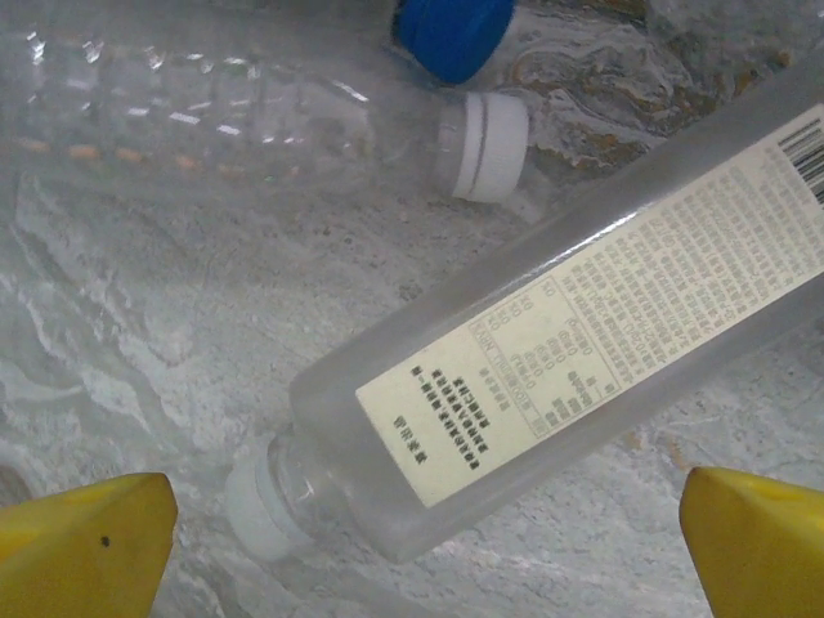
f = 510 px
Which way in the image would the blue cap at pixel (451,32) need to slide to cover the ribbed bottle at pixel (232,116), left or right?
a: right
b: left
b
Using only one horizontal arrow key, which one, right or left, walks a crosshair from the ribbed bottle at pixel (232,116) onto the frosted bottle at pixel (554,374)?
a: right
b: left
a
